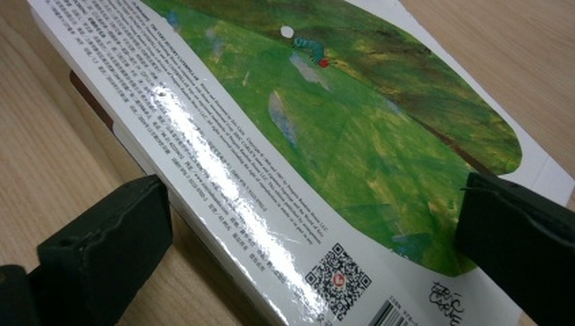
Would you mind estimating how wide the QR code is? A rough figure will do.
Answer: approx. 12mm
